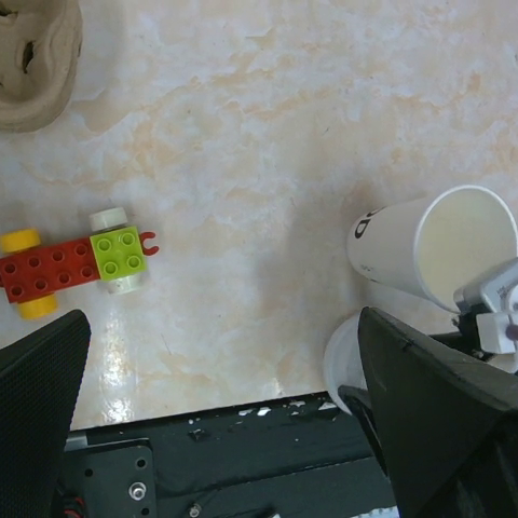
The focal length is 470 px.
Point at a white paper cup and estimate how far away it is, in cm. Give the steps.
Location: (423, 243)
Edges: (420, 200), (452, 311)
Size in the image = √((452 - 420)² + (311 - 200)²) = 116 px
True size ≈ 7.9 cm
Depth = focal length × true size / size in the image = 470 × 7.9 / 116 = 32.0 cm
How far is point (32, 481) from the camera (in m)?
0.104
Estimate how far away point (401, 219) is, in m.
0.331
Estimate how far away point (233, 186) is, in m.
0.384
